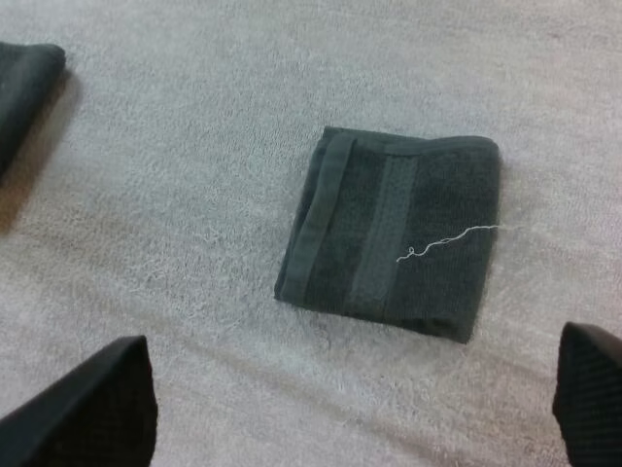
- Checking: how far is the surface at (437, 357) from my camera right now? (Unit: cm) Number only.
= 41.6
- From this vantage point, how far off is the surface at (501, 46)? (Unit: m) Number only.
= 0.489
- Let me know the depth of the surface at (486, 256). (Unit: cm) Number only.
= 42.1
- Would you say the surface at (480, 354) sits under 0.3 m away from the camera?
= Nope.
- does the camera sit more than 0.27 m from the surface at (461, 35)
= Yep.
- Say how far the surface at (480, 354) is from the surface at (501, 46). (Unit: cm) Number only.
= 25.4
